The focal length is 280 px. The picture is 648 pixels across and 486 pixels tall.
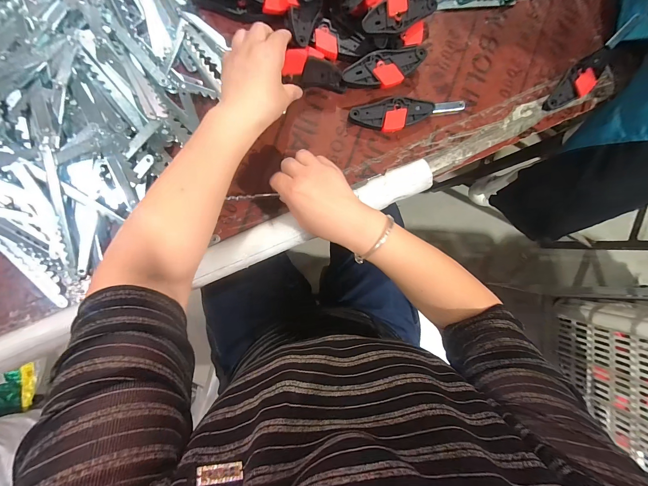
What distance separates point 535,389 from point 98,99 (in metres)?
0.546

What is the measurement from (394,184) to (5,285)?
0.515 meters

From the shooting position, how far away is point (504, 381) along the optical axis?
9.49 inches

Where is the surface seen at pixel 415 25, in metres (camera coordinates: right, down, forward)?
(0.131, -0.312, 0.394)

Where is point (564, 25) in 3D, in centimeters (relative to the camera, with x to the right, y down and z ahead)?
(37.9, -34.3, 43.3)

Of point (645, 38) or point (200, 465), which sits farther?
point (645, 38)

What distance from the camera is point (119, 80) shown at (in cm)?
33.7

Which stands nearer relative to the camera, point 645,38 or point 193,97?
point 193,97

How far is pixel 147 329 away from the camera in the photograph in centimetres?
21.6

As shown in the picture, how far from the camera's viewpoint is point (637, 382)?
61.4cm

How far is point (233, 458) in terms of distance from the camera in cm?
18.2

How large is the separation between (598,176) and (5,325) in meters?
0.873

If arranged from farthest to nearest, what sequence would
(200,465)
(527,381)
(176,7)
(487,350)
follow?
(176,7) > (487,350) > (527,381) > (200,465)

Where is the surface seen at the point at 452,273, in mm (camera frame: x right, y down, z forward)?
(151, 36, 323)

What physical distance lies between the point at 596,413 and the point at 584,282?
733 millimetres

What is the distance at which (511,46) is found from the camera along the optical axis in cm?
42.6

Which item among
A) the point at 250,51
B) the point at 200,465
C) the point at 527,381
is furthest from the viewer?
the point at 250,51

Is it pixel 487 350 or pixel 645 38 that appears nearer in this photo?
pixel 487 350

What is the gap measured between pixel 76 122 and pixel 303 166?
28.0cm

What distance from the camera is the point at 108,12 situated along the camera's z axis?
33.6 cm

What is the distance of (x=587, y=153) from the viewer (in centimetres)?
45.9

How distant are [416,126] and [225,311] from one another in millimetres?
454

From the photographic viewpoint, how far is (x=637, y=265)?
3.927ft
